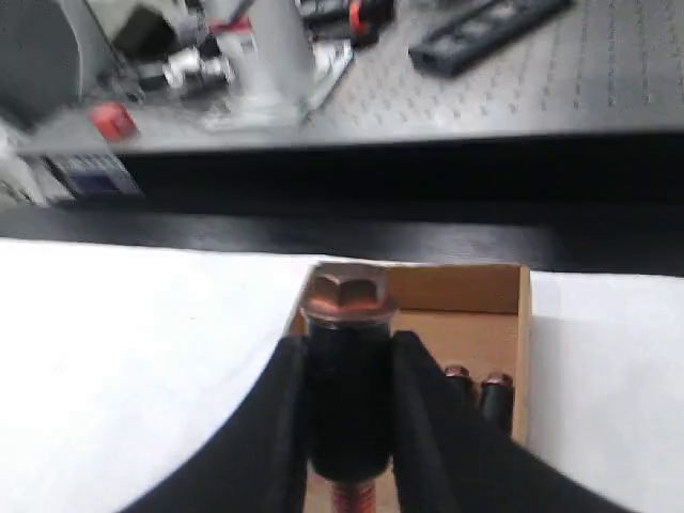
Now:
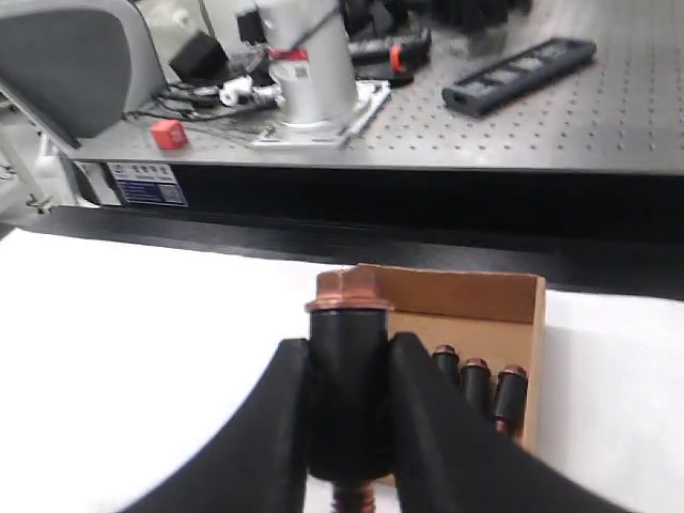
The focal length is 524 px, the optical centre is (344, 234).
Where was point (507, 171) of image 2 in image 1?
[484, 139]
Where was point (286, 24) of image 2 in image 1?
out of view
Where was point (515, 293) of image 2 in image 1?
[498, 283]
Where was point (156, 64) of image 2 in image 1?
[102, 42]
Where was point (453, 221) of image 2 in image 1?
[430, 197]
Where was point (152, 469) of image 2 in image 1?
out of view
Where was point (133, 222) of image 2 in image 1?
[84, 221]
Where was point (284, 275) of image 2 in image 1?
[248, 272]
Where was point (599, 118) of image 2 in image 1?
[584, 69]
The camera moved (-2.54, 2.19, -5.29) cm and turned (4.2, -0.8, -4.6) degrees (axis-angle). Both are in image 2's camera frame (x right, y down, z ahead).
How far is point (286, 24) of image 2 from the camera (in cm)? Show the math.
In image 1: out of view, so can't triangulate
Estimated depth ≈ 55.1 cm
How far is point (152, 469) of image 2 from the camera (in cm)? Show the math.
In image 1: out of view, so can't triangulate
Estimated depth ≈ 37.9 cm
